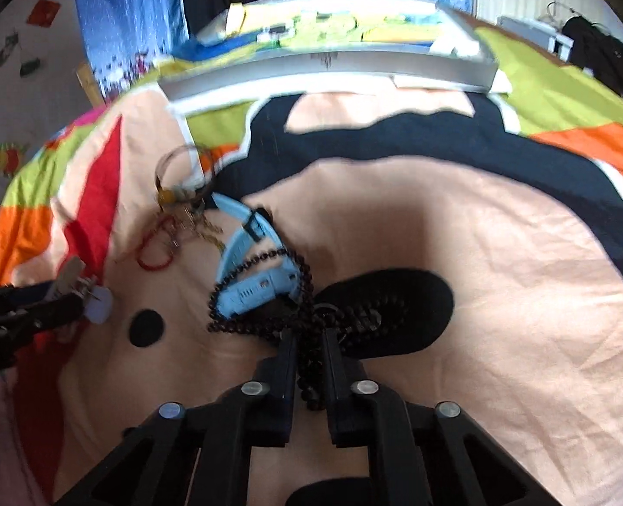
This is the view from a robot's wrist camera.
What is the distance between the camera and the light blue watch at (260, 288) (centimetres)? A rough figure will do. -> About 14 cm
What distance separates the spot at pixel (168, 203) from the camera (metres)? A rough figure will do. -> About 0.21 m
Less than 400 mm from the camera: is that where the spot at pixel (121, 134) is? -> Yes
